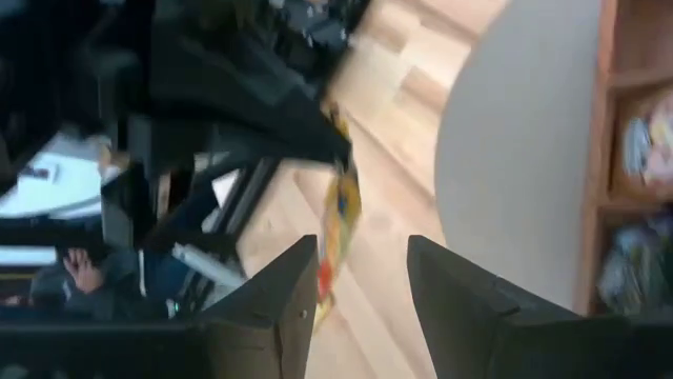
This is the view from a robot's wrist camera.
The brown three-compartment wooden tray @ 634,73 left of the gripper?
no
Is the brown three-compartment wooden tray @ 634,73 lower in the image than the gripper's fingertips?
no
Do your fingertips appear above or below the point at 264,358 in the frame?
above
